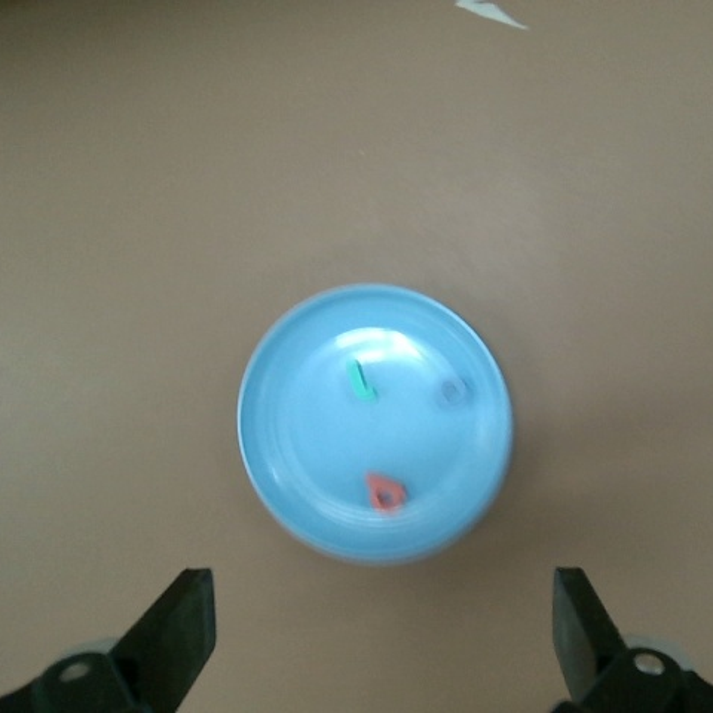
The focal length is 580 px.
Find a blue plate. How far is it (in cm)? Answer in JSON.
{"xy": [376, 419], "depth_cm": 42.7}
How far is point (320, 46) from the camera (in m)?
0.425
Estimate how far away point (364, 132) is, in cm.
42.5
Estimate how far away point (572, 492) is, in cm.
42.3
